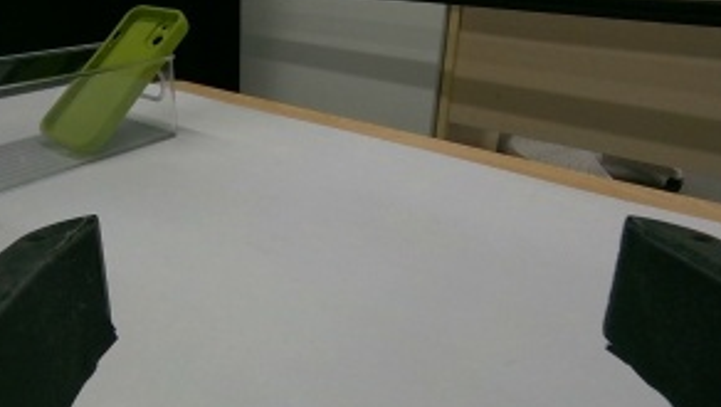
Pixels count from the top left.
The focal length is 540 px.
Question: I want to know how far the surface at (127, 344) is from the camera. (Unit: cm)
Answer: 23.2

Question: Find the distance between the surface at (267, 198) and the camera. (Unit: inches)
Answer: 14.8

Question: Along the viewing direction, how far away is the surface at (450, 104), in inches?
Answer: 62.8

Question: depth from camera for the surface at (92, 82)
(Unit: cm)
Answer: 39.6

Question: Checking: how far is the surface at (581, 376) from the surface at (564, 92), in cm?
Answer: 131.0

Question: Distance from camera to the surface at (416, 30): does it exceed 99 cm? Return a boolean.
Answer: True

